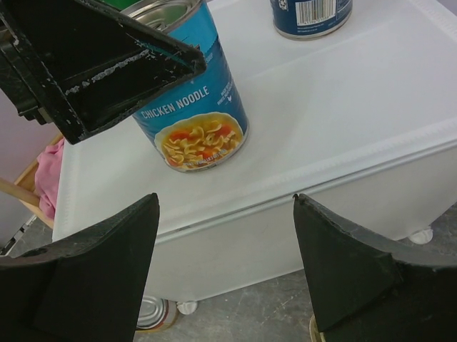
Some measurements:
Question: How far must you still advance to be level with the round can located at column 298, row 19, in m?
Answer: 0.210 m forward.

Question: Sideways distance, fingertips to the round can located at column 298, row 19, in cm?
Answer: Looks like 7.3 cm to the right.

